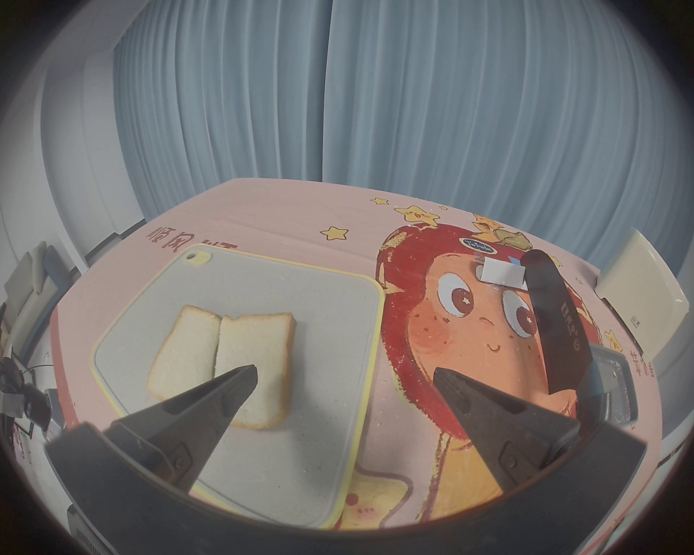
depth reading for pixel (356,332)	137 mm
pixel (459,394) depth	72 mm
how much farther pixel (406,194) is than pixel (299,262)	629 mm
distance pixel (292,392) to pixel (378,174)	932 mm
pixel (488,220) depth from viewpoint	343 mm
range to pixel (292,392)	102 mm
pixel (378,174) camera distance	822 mm
